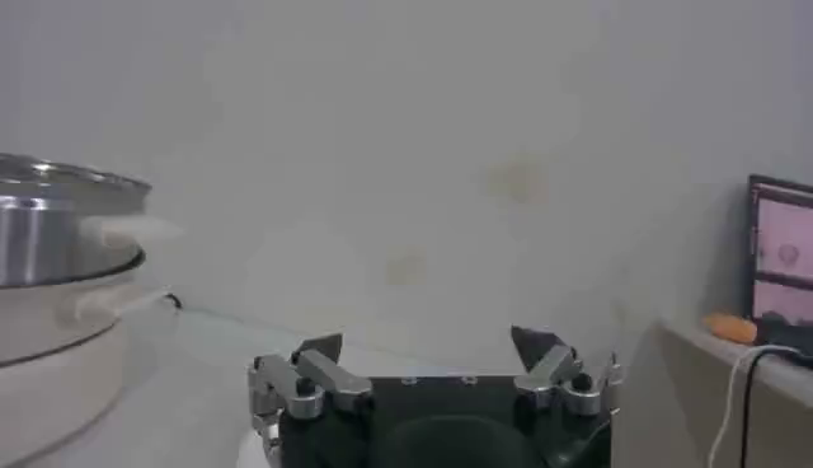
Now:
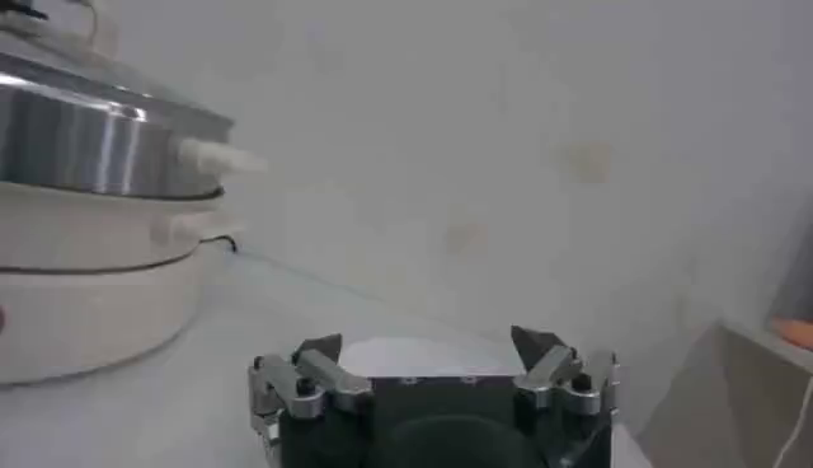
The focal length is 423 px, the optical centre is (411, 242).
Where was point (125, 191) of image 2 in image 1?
[28, 280]
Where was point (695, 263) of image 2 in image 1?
[626, 271]
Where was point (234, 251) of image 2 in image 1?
[178, 307]
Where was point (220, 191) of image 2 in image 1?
[141, 257]
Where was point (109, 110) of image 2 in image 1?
[3, 204]
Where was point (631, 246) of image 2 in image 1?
[566, 261]
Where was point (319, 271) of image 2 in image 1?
[268, 317]
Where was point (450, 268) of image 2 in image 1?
[396, 301]
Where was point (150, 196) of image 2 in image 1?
[58, 279]
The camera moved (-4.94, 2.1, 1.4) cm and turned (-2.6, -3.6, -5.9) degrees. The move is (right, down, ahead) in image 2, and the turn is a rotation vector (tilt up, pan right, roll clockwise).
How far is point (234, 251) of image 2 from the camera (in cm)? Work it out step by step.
Match in image 1: (178, 307)
Lens distortion: small
With the camera's turn undone = (178, 307) rotated by (2.6, 3.6, 5.9) degrees = (208, 264)
Parallax in x = 208 - 234 = -26 px
Pixels from centre = 208 - 411 = -203 px
Depth = (focal length × move right - pixels from centre × move ahead) / parallax = (423 × (-4.94) - (-203) × 1.4) / (-26) = (-2089.62 - (-284.2)) / (-26) = -1805.42 / (-26) = 69.4 cm
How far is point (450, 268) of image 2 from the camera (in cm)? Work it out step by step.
Match in image 1: (396, 301)
Lens distortion: small
With the camera's turn undone = (396, 301) rotated by (2.6, 3.6, 5.9) degrees = (418, 281)
Parallax in x = 418 - 450 = -32 px
Pixels from centre = 418 - 411 = 7 px
Depth = (focal length × move right - pixels from centre × move ahead) / parallax = (423 × (-4.94) - 7 × 1.4) / (-32) = (-2089.62 - 9.8) / (-32) = -2099.42 / (-32) = 65.6 cm
